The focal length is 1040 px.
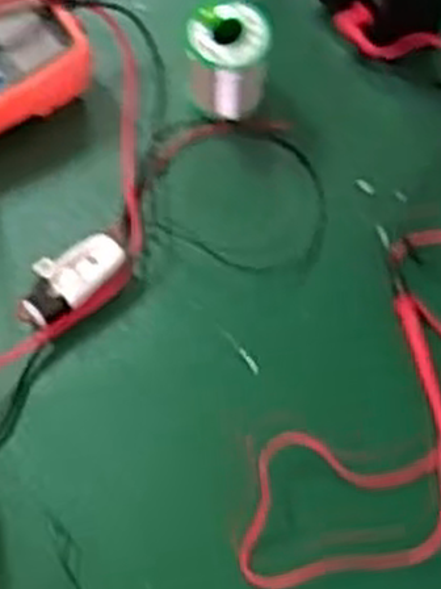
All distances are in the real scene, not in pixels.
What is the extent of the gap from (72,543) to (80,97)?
311 millimetres

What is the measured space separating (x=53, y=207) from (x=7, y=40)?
111mm

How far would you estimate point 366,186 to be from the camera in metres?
0.711

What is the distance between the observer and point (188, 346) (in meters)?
0.660

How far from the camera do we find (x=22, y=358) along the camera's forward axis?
647 mm

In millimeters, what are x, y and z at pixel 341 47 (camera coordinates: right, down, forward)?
(84, -167, 759)

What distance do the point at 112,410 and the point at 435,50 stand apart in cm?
32.5

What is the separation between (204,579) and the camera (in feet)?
1.952

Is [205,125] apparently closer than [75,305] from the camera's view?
No

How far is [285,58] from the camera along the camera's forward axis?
0.766 metres

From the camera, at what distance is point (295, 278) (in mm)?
676

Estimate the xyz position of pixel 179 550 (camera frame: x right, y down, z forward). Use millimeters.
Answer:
(-24, 151, 603)

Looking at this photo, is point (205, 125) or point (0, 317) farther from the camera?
point (205, 125)

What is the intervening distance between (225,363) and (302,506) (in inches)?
4.13

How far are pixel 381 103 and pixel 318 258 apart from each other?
0.422 feet

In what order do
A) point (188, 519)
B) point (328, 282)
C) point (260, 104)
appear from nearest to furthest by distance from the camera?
point (188, 519), point (328, 282), point (260, 104)

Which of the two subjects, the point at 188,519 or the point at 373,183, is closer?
the point at 188,519

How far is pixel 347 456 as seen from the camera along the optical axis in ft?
2.046

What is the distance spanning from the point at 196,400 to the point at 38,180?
19.0cm

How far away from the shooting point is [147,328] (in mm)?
666

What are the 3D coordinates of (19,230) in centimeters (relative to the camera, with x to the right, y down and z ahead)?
(-13.2, -4.1, 69.4)

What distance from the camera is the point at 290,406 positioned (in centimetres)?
64.1

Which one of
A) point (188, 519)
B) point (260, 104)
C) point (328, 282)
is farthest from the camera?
point (260, 104)
